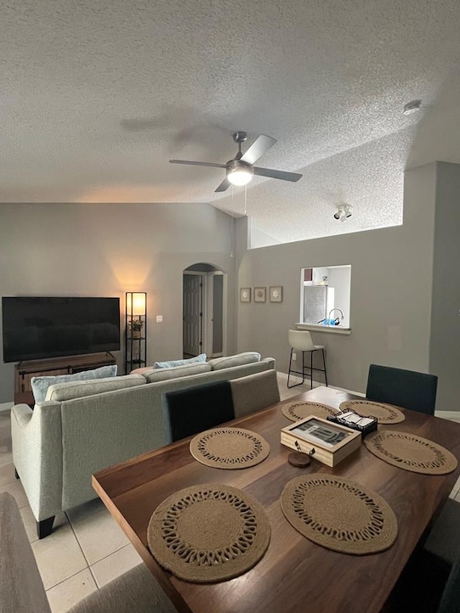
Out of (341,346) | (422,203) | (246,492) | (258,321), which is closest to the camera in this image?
(246,492)

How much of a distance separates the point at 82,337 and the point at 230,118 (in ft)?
10.9

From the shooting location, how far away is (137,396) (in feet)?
6.57

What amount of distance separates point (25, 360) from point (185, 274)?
3624mm

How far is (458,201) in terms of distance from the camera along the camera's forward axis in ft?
11.6

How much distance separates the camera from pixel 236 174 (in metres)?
2.62

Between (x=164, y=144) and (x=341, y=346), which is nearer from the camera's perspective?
(x=164, y=144)

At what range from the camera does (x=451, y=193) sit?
3527 mm

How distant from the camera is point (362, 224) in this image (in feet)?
18.3

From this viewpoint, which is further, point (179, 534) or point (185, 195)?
point (185, 195)

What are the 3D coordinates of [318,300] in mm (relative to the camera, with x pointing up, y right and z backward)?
(96, 1647, -5669)

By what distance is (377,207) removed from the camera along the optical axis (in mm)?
4901

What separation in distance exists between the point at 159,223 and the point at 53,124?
3020 millimetres

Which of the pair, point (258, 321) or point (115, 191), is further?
point (258, 321)

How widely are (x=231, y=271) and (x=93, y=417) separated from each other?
4652mm

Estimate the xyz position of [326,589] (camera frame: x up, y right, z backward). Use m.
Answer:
(-0.66, 0.22, -0.69)

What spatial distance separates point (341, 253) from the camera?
4459mm

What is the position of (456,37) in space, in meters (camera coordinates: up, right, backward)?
(1.50, 1.27, -1.73)

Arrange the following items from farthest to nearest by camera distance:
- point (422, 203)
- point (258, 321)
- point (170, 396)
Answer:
point (258, 321), point (422, 203), point (170, 396)

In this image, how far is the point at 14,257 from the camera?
3883 mm

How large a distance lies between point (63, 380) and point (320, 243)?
3.94m

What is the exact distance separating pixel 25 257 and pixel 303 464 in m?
4.24

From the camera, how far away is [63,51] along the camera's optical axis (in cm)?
147
